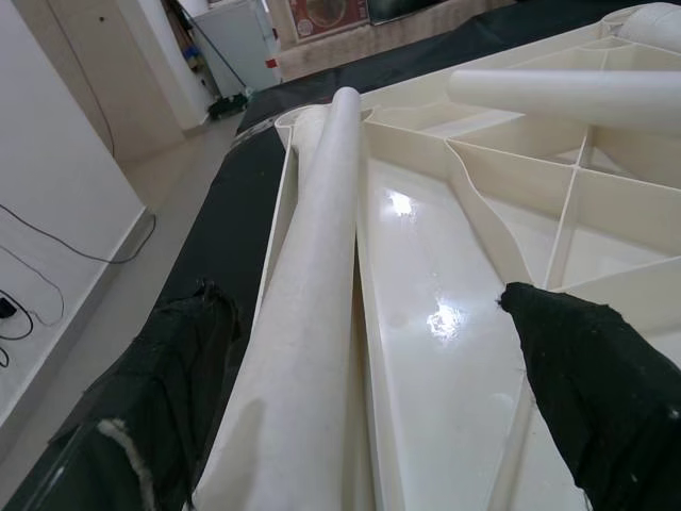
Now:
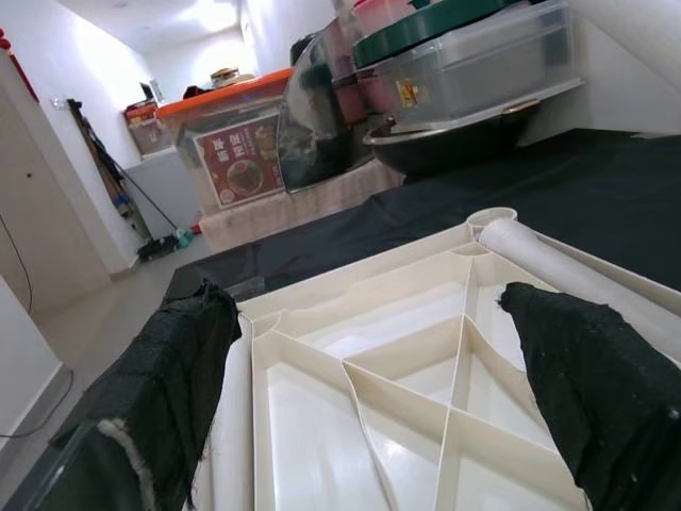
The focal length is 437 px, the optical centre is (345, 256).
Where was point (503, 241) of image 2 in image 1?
[656, 26]
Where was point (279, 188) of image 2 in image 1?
[362, 21]
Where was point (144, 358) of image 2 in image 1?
on the gripper
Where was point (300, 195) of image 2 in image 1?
[385, 28]
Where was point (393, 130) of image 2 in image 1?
out of view
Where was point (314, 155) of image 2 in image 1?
out of view
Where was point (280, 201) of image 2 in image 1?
[362, 35]
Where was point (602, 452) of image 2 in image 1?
on the gripper
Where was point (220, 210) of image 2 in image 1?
[297, 44]
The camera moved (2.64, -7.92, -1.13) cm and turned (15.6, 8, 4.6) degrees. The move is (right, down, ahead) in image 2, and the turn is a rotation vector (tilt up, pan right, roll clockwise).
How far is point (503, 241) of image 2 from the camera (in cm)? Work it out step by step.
Same point in image 1: (656, 26)
Lens distortion: small
Corrected for the turn = (656, 26) rotated by (-15.6, -8, -4.6) degrees = (537, 156)
Disparity in y = 156 − 241 = -85 px
Pixels from centre = 156 − 256 = -100 px
Depth = (focal length × move down − pixels from centre × move ahead) / disparity = (437 × (-7.92) − (-100) × (-1.13)) / (-85) = (-3461.04 − 113) / (-85) = -3574.04 / (-85) = 42.0 cm
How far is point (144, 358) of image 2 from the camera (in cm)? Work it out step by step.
Same point in image 1: it moves with the camera, so can't triangulate
Depth by eye ≈ 7.2 cm
